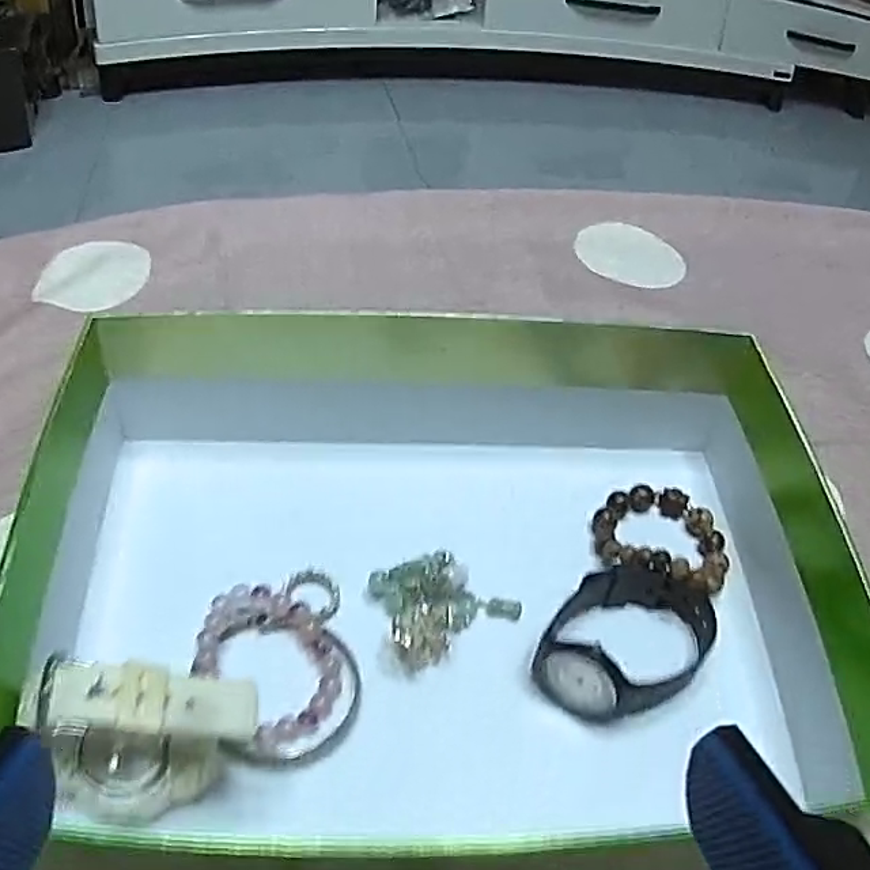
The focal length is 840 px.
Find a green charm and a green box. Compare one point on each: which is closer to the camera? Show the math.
Green charm: pixel (430, 604), depth ≈ 30.5 cm
Green box: pixel (465, 854), depth ≈ 18.8 cm
Compare the depths: 18.8 < 30.5
Answer: green box
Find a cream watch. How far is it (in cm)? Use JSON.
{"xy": [150, 726], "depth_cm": 22.0}
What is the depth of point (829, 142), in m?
1.759
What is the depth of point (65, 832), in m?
0.185
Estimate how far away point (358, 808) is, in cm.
26.4
